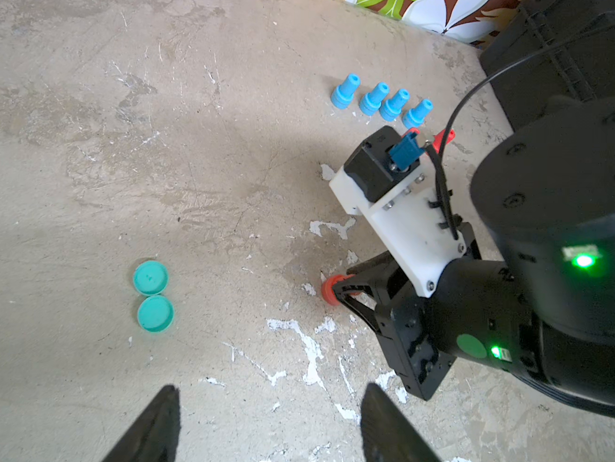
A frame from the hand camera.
Operator: What depth does the camera see the teal caps near column 151, row 281 at? A rough figure will do.
Robot: 24 cm
Operator: What depth does the camera see the point at column 426, row 248 at? A rough figure will do.
Robot: 20 cm
Operator: What depth does the camera see the point at column 350, row 362 at? A rough figure will do.
Robot: 30 cm
Operator: What depth does the camera see the point at column 425, row 428 at? A rough figure will do.
Robot: 31 cm
Operator: What depth does the camera see the point at column 154, row 227 at? A rough figure will do.
Robot: 26 cm
Operator: What depth does the camera see the point at column 101, row 266 at? A rough figure will do.
Robot: 23 cm
Operator: how far away is the point at column 425, row 428 from the teal caps near column 151, row 281
A rough figure will do.
Robot: 28 cm
